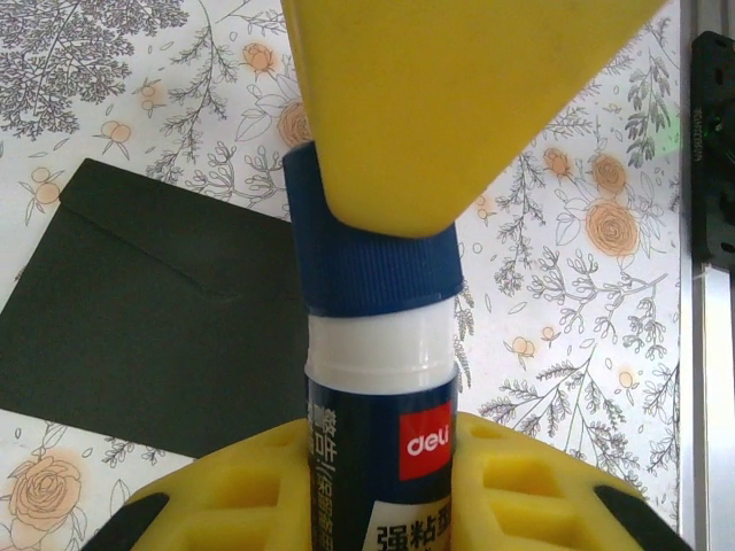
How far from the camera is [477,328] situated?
0.251 meters

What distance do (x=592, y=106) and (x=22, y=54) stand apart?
0.355 metres

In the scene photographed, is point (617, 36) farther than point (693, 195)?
No

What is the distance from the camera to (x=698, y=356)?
276mm

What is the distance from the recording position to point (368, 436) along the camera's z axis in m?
0.063

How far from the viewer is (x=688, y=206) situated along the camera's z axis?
12.16 inches

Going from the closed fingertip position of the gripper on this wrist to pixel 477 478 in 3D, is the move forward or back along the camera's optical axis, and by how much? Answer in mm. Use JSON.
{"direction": "back", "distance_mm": 27}

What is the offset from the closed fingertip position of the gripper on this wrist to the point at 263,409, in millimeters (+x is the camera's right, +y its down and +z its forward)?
(-54, 30, 121)

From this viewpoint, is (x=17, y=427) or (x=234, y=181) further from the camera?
(x=234, y=181)

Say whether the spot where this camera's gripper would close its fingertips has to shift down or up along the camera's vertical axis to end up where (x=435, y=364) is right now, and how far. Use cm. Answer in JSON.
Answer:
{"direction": "up", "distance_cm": 2.2}

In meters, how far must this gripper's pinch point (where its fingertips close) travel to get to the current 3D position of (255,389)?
0.137

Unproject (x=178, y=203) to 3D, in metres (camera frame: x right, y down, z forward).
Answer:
(-0.101, -0.038, 0.234)

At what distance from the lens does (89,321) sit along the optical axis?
209 mm

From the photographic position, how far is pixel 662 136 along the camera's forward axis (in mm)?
322

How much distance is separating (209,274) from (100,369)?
0.065 m

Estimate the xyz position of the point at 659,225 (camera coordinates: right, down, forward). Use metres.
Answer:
(0.194, -0.034, 0.299)

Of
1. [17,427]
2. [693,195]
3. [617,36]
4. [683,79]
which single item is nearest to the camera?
[617,36]

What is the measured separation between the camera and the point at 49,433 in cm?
19.5

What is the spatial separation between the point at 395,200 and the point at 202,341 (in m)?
0.189

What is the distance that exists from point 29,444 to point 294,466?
0.616ft

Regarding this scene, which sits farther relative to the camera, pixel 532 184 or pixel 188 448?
pixel 532 184

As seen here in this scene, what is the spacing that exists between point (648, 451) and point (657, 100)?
0.251m

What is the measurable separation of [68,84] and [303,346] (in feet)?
0.631

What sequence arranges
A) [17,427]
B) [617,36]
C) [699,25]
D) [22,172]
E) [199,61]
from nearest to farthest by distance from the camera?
[617,36], [17,427], [22,172], [199,61], [699,25]

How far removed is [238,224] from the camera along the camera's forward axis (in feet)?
0.779

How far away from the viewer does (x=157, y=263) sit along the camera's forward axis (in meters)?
0.223

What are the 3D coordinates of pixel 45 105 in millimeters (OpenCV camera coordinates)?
(-174, -91, 236)
